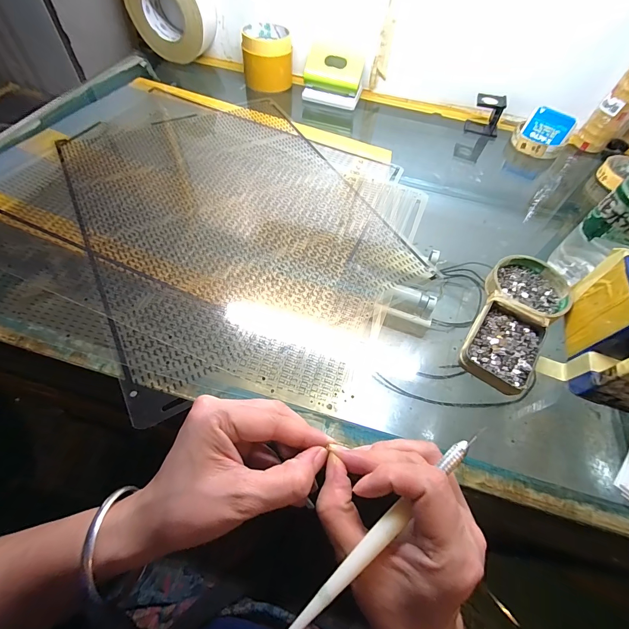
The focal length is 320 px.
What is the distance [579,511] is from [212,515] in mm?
287

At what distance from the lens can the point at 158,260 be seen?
1.166ft

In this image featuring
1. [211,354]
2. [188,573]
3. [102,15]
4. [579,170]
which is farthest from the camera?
[102,15]

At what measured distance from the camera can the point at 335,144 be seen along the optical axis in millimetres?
512

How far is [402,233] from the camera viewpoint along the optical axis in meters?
0.408

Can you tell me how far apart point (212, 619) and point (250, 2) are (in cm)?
88.5

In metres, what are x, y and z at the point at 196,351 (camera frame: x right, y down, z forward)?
(-0.110, 0.035, 0.299)

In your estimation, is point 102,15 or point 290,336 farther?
point 102,15

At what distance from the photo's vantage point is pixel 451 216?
717mm

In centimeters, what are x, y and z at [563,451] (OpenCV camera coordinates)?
(35.8, 19.7, 46.0)

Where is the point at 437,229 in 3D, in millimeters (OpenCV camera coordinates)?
(264, -184, 690)

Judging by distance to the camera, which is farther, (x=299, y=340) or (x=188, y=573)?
(x=188, y=573)

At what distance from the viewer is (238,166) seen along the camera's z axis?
459 mm

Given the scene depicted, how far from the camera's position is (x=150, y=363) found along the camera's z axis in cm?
29.2

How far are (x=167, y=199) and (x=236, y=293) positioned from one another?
18.2 cm

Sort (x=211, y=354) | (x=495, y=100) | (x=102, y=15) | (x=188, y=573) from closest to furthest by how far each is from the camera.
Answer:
(x=211, y=354), (x=188, y=573), (x=495, y=100), (x=102, y=15)

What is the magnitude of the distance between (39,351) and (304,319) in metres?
0.250

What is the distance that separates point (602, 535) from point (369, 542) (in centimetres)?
107.3

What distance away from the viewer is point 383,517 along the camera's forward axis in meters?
0.170

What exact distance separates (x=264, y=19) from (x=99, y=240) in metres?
0.520

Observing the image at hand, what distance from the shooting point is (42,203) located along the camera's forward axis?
390mm

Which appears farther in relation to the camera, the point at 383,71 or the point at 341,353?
the point at 383,71

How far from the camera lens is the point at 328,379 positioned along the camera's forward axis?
0.958 ft
